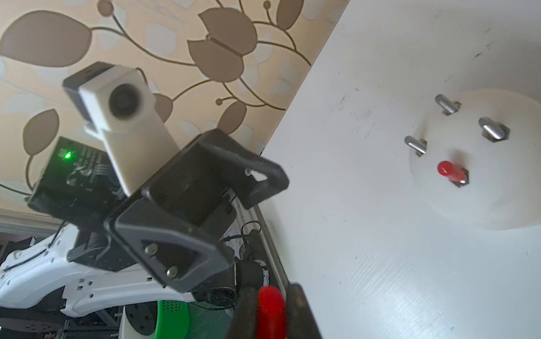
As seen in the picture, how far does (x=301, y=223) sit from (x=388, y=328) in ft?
0.66

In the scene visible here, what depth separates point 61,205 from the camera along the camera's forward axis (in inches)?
10.08

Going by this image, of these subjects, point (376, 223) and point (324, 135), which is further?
point (324, 135)

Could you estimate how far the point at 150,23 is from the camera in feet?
1.74

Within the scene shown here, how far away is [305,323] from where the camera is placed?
0.08 metres

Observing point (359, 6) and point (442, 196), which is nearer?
point (442, 196)

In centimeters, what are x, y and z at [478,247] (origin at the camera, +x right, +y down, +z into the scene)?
(21.3, 7.3, 29.8)

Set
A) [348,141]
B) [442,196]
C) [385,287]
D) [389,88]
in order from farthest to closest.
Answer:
[348,141], [389,88], [385,287], [442,196]

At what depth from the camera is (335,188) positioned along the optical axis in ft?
1.54

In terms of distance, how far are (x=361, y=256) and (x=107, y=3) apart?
59.0 centimetres

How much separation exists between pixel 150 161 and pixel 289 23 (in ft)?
1.73

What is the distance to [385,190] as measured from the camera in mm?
395

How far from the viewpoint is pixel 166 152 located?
234 millimetres

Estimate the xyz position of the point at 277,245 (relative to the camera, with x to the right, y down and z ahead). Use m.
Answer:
(0.014, 0.134, 0.559)

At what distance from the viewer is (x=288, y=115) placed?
0.63 m

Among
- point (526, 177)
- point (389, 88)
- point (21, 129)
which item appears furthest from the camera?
point (21, 129)

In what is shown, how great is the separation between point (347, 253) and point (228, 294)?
224 mm

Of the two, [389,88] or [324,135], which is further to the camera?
[324,135]

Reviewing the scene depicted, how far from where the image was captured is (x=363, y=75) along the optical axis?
473 millimetres

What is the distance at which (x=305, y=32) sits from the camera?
2.138 ft

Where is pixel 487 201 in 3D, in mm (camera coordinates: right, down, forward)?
(166, 22, 219)

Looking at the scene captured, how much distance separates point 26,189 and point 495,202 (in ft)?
2.77

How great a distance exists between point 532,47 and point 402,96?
143 mm
